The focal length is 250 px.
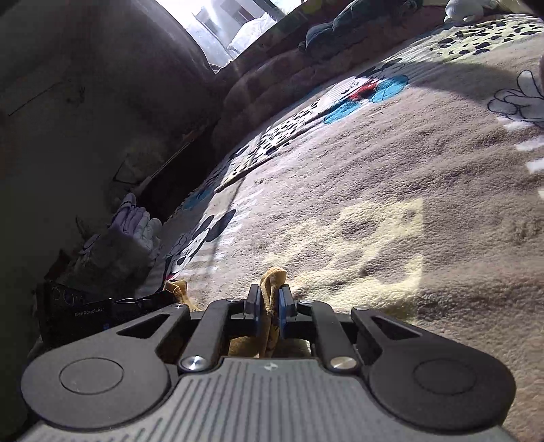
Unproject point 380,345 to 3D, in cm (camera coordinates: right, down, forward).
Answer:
(3.2, 3.3, 6.1)

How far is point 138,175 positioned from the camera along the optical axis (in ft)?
5.910

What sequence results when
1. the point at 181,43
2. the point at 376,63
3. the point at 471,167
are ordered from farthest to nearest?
the point at 181,43
the point at 376,63
the point at 471,167

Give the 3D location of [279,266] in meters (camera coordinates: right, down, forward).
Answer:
(0.010, 0.030, 0.206)

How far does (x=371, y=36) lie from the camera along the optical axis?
68.5cm

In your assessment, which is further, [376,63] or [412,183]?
[376,63]

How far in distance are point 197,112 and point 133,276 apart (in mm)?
1559

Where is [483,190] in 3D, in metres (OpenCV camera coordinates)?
(0.128, -0.023, 0.108)

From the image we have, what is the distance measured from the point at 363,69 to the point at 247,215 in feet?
2.055

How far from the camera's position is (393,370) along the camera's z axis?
0.163ft

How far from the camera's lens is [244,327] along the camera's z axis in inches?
3.71

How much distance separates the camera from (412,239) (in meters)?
0.131

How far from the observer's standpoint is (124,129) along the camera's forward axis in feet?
5.868

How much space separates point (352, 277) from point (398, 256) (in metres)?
0.031

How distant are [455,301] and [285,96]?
3.635 ft

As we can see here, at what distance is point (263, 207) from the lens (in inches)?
12.42

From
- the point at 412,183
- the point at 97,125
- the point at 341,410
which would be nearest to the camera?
the point at 341,410

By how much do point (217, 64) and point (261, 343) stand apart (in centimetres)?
178.7

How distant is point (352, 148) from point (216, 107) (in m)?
1.653

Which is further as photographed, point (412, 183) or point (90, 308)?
point (90, 308)

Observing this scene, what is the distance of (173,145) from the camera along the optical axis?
1971mm

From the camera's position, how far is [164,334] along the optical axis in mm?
68

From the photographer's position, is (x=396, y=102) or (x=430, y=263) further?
(x=396, y=102)
